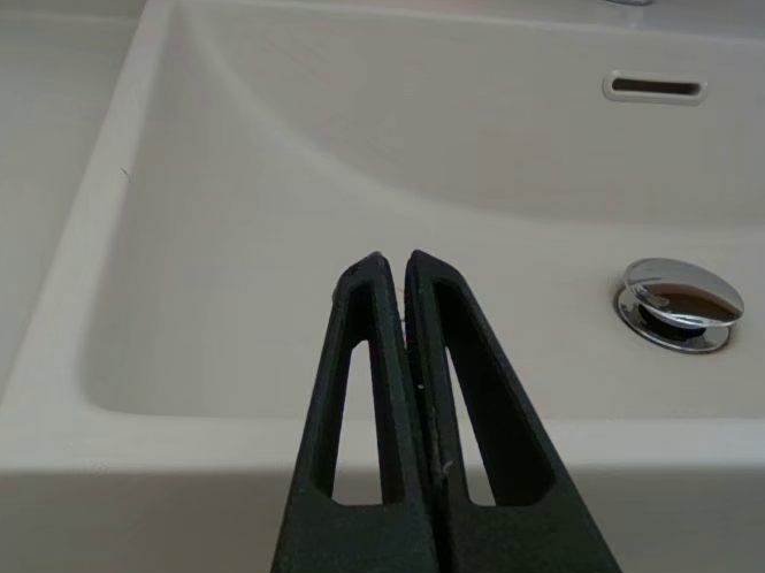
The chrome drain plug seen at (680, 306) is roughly 6.4 cm across.
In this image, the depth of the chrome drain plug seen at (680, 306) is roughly 40.5 cm.
